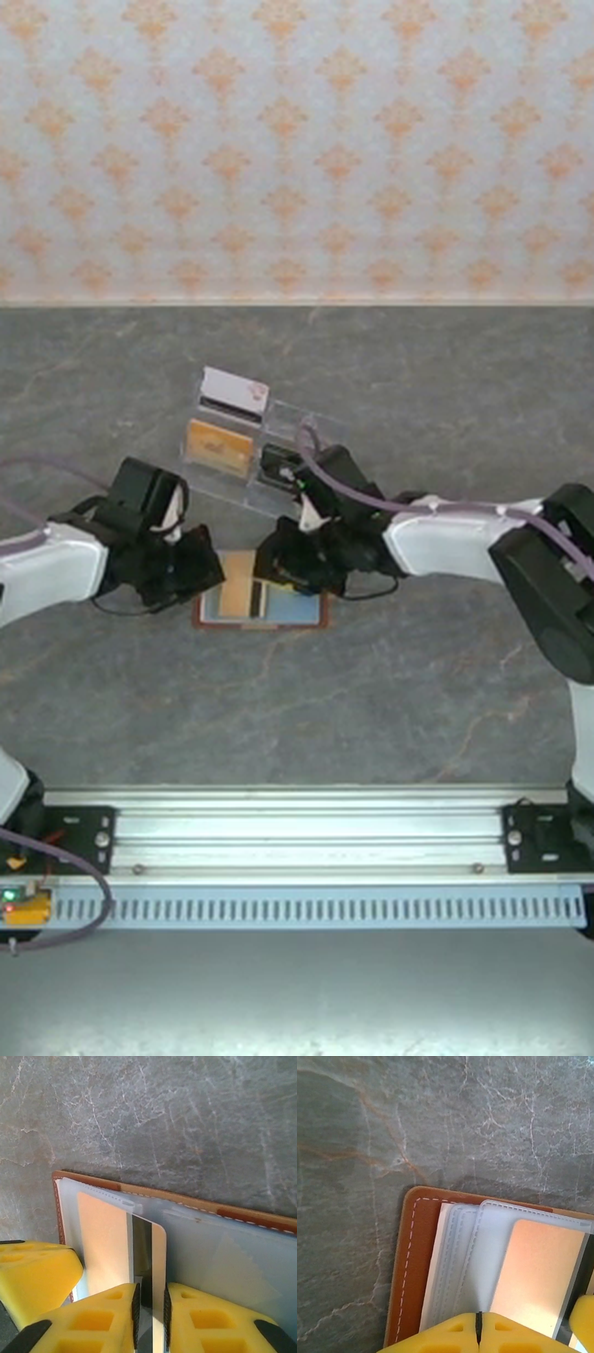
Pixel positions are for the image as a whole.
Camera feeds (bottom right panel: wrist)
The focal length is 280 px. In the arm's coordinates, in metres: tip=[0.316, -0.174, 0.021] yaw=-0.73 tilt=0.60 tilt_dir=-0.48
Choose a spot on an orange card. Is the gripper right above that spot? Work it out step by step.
Orange card: pixel (538, 1273)
Going straight down, the gripper lands at: (461, 1311)
Offset right in the image ~ 0.028 m
Offset up in the image ~ 0.013 m
Image right, in the arm's axes = (cos(yaw), sin(yaw)) = (cos(-0.73), sin(-0.73)) = (0.745, -0.667)
Image up, in the arm's axes = (-sin(yaw), cos(yaw)) = (0.667, 0.745)
Move = offset right * image right + offset up * image up = 0.028 * (0.745, -0.667) + 0.013 * (0.667, 0.745) = (0.030, -0.009) m
Goal = tip + move = (0.316, -0.174) + (0.030, -0.009) = (0.346, -0.183) m
Distance to move = sqrt(0.030**2 + (-0.009)**2) = 0.031 m
Lined up (within 0.02 m)? 0.031 >= 0.02, so no
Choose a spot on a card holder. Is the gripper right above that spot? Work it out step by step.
Card holder: pixel (411, 1266)
Going straight down, the gripper lands at: (461, 1311)
Offset right in the image ~ -0.018 m
Offset up in the image ~ 0.025 m
Image right, in the arm's axes = (cos(yaw), sin(yaw)) = (cos(-0.73), sin(-0.73)) = (0.745, -0.667)
Image up, in the arm's axes = (-sin(yaw), cos(yaw)) = (0.667, 0.745)
Move = offset right * image right + offset up * image up = -0.018 * (0.745, -0.667) + 0.025 * (0.667, 0.745) = (0.003, 0.031) m
Goal = tip + move = (0.316, -0.174) + (0.003, 0.031) = (0.319, -0.143) m
Distance to move = sqrt(0.003**2 + 0.031**2) = 0.031 m
Lined up (within 0.02 m)? 0.031 >= 0.02, so no
